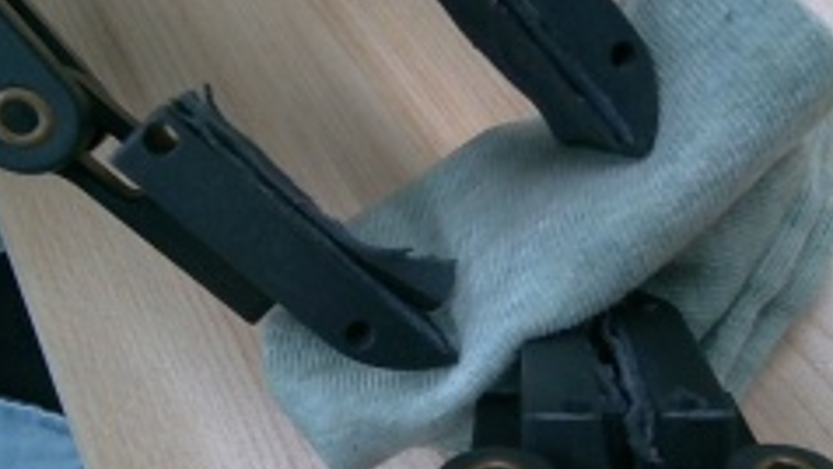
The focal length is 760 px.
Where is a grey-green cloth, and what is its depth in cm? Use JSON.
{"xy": [701, 222], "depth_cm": 8.4}
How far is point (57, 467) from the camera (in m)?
0.26
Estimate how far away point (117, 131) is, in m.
0.07
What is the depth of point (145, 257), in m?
0.15
